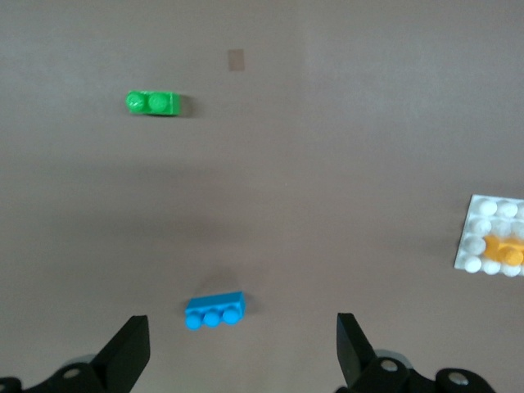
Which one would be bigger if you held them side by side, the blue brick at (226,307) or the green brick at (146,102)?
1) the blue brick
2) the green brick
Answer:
1
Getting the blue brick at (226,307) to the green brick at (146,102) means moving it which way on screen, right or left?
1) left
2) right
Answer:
1
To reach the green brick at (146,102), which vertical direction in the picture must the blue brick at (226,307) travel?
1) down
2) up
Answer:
2
